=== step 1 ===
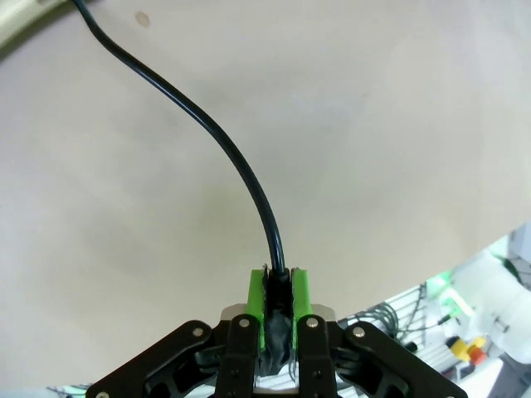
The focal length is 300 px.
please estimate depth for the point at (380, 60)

~24.0 cm

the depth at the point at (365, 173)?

~27.4 cm

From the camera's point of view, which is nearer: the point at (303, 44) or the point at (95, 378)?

the point at (303, 44)

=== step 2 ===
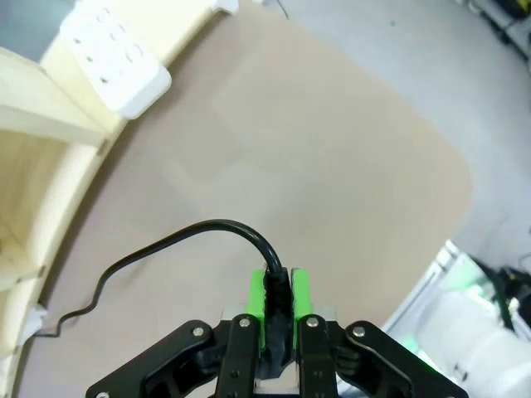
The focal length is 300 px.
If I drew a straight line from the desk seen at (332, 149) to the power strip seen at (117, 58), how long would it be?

~26.3 cm

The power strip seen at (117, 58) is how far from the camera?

~26.3 cm

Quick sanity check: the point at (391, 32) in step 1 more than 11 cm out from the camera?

yes

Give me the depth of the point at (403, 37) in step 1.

~23.5 cm

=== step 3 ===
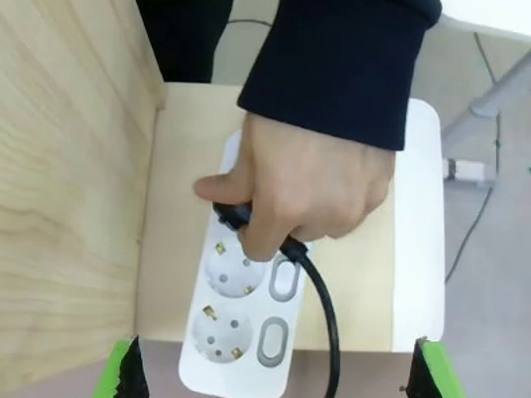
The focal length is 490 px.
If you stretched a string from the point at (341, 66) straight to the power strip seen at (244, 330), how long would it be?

~16.8 cm

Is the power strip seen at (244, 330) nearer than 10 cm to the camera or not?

no

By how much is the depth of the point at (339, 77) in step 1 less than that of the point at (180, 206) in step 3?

11.1 cm

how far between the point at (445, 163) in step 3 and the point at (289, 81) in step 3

~124.3 cm

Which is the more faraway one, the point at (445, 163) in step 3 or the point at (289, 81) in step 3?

the point at (445, 163) in step 3

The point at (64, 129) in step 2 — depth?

~22.1 cm

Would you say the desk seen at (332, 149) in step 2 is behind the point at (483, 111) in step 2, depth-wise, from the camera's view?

no

